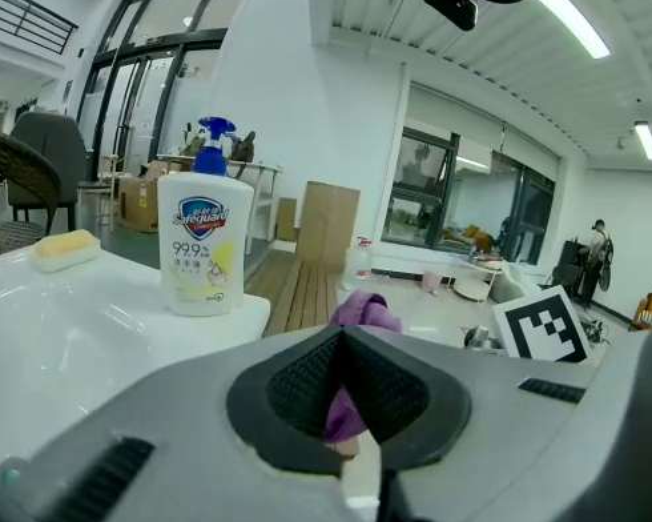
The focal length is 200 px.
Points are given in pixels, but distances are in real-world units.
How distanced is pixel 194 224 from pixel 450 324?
1.994m

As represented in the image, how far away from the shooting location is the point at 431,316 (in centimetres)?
172.1

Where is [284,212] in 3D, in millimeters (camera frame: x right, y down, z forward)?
(-475, -535, 2185)

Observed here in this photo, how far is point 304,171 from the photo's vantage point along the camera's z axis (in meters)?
2.073

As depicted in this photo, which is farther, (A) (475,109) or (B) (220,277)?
(A) (475,109)

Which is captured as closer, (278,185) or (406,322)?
(406,322)

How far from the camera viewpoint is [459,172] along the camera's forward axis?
2306 mm

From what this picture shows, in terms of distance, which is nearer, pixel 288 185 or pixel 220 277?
pixel 220 277

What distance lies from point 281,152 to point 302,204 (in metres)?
0.635

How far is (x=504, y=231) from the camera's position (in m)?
2.635

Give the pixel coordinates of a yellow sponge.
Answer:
(64, 247)

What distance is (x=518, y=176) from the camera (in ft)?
7.637

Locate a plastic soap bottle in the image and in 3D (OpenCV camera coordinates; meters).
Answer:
[202,241], at (-0.113, -0.015, 0.171)

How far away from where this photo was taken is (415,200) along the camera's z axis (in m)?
2.422

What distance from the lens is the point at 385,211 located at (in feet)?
7.362

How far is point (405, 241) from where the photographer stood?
2.624 meters

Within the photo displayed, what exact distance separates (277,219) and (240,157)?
0.904m

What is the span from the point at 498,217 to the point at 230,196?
376.1 centimetres

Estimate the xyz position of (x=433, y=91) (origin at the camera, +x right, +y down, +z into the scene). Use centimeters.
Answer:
(140.0, -217.6, 183.6)
